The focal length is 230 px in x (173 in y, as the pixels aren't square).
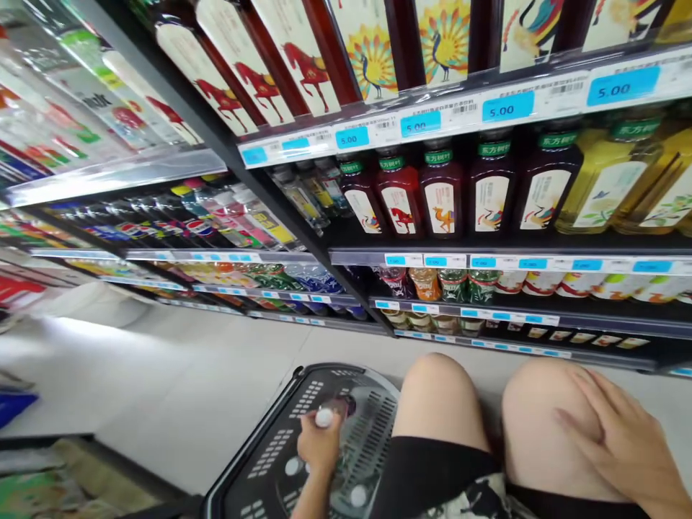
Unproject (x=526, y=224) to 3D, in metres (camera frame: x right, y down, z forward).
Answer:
(0.311, -0.079, 0.347)

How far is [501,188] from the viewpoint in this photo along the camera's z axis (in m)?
0.305

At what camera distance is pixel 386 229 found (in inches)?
18.93

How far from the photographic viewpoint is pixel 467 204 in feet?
1.175

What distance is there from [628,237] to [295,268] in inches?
29.86

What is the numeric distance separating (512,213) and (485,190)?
86 mm

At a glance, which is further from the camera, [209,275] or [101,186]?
[209,275]

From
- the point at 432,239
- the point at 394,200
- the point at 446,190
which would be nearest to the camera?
the point at 446,190

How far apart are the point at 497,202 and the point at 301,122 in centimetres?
31.1

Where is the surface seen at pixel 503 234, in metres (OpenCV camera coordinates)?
(0.305, -0.064, 0.399)

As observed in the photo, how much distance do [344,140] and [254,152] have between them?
0.139 m

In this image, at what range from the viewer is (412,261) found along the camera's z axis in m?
0.449

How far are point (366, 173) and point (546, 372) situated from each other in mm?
511

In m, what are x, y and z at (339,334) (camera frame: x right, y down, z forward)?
(-0.025, 0.519, 1.224)

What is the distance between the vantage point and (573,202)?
29.7cm

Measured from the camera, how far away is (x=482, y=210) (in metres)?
0.350

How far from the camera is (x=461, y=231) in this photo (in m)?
0.417

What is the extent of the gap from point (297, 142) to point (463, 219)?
0.999 feet

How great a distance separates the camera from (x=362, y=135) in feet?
0.843

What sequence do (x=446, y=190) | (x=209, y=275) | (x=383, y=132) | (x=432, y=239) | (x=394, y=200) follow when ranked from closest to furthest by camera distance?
(x=383, y=132) < (x=446, y=190) < (x=394, y=200) < (x=432, y=239) < (x=209, y=275)

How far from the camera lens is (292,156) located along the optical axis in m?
0.319

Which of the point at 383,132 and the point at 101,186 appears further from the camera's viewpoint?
the point at 101,186

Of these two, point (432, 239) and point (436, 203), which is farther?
point (432, 239)
